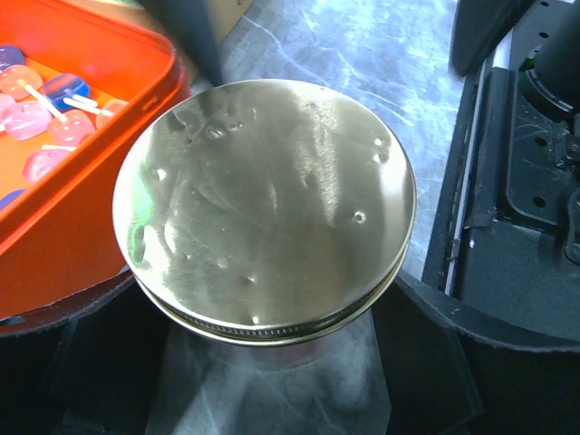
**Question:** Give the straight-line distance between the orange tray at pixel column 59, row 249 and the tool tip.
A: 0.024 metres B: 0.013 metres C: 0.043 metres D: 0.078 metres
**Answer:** D

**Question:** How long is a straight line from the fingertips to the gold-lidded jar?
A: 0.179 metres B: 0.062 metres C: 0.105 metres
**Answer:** B

